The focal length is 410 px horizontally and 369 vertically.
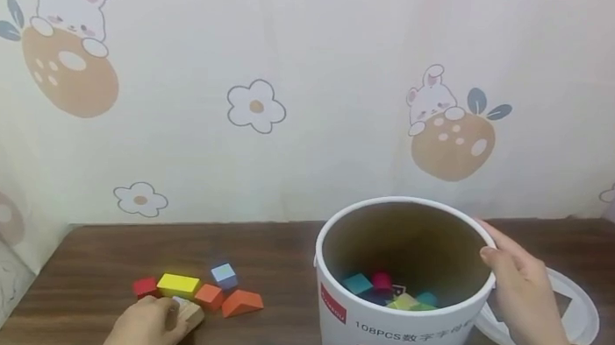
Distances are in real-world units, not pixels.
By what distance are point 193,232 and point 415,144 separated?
1.374 ft

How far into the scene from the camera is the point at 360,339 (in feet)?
1.242

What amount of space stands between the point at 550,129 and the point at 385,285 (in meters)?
0.361

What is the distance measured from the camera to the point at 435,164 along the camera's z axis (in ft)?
2.182

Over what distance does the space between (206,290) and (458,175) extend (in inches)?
17.69

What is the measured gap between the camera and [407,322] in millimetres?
334

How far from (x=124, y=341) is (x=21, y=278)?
343 mm

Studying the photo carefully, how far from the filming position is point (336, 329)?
409 mm

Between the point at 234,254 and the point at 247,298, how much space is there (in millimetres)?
107

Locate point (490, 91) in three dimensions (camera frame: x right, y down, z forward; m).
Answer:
(0.260, -0.126, 0.598)

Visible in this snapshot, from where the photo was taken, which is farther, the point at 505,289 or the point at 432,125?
the point at 432,125

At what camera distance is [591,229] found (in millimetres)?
710

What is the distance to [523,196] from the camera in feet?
2.256

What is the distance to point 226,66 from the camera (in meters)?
0.693

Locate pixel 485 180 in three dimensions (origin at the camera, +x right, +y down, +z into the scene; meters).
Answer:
(0.297, 0.015, 0.679)

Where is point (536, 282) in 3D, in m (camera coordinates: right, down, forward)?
(0.204, 0.108, 0.345)

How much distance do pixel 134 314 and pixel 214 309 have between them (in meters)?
0.133

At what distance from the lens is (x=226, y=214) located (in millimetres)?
756

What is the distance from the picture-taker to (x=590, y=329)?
0.516m
